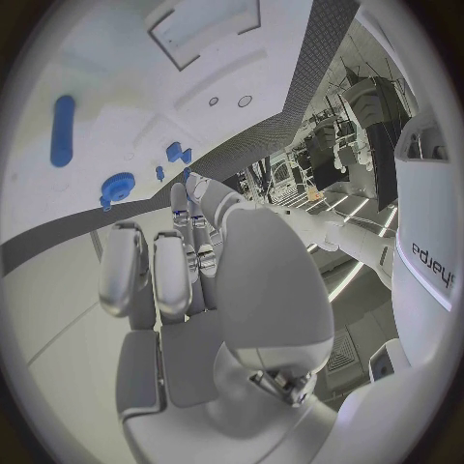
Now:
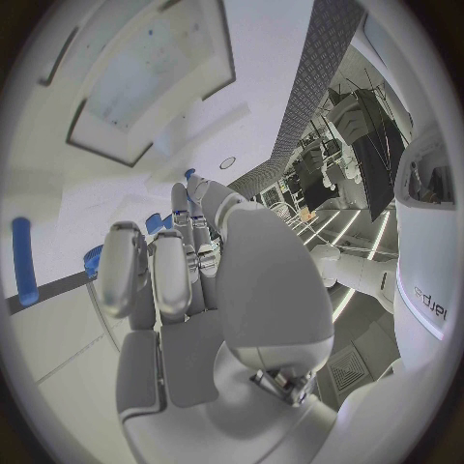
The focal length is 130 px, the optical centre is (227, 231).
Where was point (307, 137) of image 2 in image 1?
[322, 114]
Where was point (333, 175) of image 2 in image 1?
[345, 157]
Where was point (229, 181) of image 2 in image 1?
[243, 127]
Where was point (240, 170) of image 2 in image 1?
[254, 116]
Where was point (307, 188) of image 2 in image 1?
[317, 167]
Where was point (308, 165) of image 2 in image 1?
[320, 142]
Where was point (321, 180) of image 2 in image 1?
[332, 160]
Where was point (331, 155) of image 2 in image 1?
[344, 135]
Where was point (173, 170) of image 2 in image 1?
[201, 95]
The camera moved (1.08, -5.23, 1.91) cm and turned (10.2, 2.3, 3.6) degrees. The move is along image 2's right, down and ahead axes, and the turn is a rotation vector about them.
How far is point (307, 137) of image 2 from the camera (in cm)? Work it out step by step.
Match in image 1: (322, 114)
Lens distortion: too large to triangulate
Depth ≈ 179.2 cm
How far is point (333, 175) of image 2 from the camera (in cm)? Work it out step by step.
Match in image 1: (345, 157)
Lens distortion: too large to triangulate
Depth ≈ 202.6 cm
